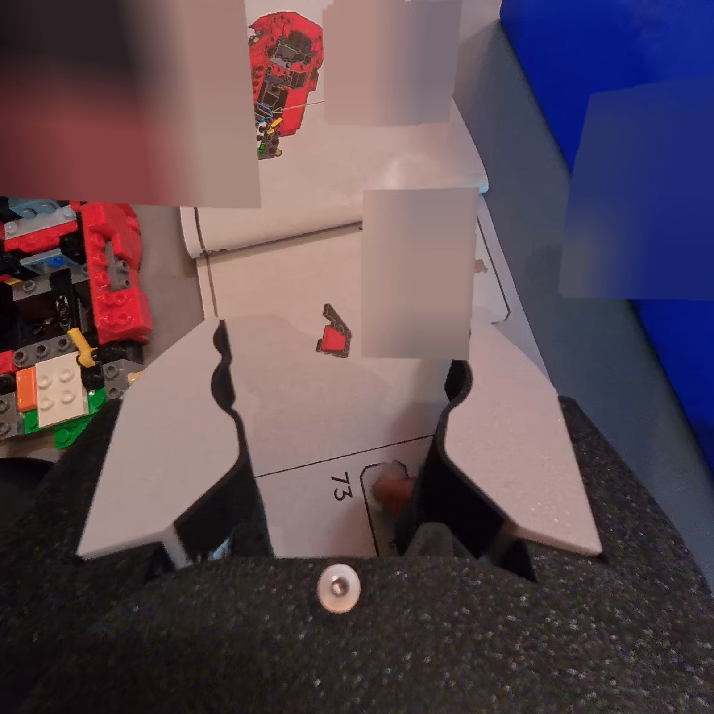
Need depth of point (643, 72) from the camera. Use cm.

Roughly 10.9 centimeters from the viewpoint.

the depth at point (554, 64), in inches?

Roughly 5.7 inches.

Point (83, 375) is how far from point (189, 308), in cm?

I get 4.5 centimeters.

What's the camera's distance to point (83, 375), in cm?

It's roughly 12.8 centimeters from the lens.

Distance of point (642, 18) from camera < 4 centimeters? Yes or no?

no

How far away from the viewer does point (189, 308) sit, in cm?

Somewhere near 14.8 centimeters.

